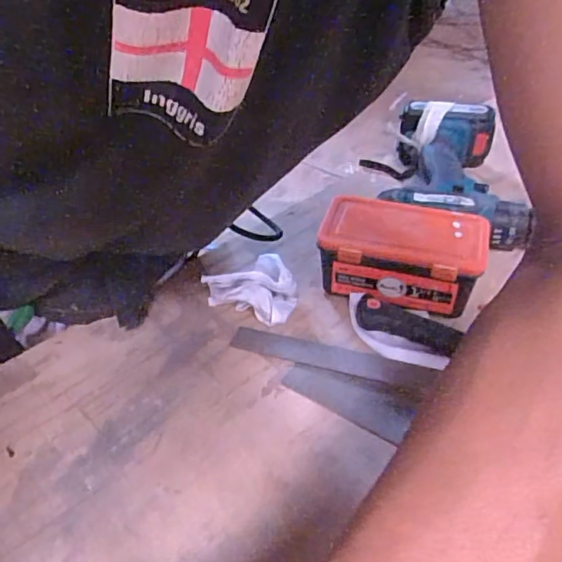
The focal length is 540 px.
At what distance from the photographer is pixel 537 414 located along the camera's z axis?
0.616ft

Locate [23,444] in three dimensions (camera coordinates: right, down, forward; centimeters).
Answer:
(-19.1, 12.2, 40.2)

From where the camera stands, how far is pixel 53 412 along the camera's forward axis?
1.386 ft

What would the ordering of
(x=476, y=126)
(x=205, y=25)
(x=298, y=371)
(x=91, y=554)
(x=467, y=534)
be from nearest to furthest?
(x=467, y=534)
(x=205, y=25)
(x=91, y=554)
(x=298, y=371)
(x=476, y=126)

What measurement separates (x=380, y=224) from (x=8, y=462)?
0.35m

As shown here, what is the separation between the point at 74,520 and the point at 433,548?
27.1cm

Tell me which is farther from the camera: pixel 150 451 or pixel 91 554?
pixel 150 451

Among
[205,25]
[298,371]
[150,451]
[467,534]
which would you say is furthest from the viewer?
[298,371]

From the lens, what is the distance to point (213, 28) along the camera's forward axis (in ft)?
0.73

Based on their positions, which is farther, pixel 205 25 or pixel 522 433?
pixel 205 25

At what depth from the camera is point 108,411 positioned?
42.2 centimetres

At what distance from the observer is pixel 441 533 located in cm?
17.6

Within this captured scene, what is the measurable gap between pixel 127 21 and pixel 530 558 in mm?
241

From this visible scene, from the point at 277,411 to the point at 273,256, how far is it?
145mm

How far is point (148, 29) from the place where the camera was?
221 mm

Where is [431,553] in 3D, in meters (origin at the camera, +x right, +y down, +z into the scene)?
(0.049, 0.088, 0.174)

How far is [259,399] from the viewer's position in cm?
42.9

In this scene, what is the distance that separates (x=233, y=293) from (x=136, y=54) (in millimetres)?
287

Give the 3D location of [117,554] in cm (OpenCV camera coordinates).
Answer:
(-10.4, 17.3, 34.3)

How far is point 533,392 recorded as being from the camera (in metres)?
0.19

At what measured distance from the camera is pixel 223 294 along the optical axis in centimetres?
49.9

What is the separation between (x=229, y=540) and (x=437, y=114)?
0.51 meters
